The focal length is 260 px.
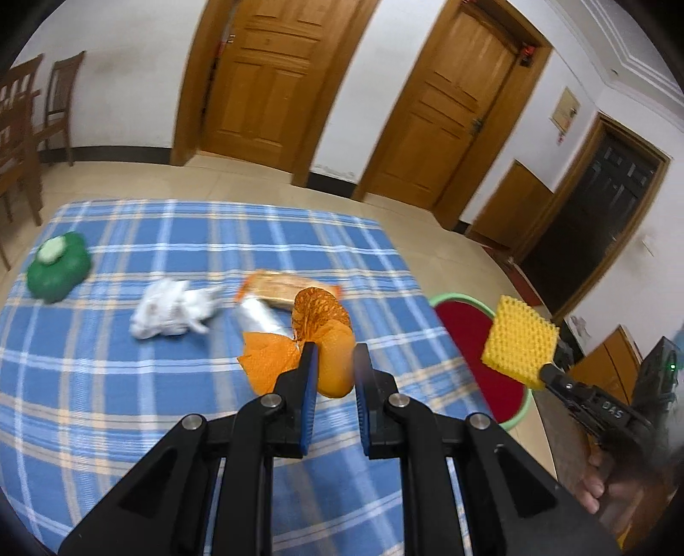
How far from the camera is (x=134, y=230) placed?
0.837 feet

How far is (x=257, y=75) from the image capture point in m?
1.326

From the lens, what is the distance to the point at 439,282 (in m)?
1.498

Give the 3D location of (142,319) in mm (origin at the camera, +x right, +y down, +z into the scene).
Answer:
(-154, 28, 164)

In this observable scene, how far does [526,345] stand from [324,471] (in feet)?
0.726

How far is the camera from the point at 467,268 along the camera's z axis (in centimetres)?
179.7

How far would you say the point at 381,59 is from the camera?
1134 mm

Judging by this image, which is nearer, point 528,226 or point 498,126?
point 498,126

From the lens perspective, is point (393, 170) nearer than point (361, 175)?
No

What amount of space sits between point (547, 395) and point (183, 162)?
2.820 meters

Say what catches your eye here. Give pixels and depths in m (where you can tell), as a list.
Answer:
- silver bag (261,314): 0.211 m
- blue checked tablecloth (128,385): 0.148 m
- bin (470,342)
- green clover-shaped toy (58,270)
- white crumpled cloth (171,308): 0.175 m
- orange snack packet (278,287): 0.254 m

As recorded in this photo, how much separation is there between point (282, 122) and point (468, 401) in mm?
1919

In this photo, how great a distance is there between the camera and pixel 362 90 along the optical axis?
50.78 inches

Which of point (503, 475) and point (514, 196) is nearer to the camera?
point (503, 475)

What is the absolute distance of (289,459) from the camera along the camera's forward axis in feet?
0.532

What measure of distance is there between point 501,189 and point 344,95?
60.83 inches

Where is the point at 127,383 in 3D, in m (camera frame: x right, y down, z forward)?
(-0.169, 0.080, 0.147)

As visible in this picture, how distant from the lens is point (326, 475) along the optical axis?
0.161m
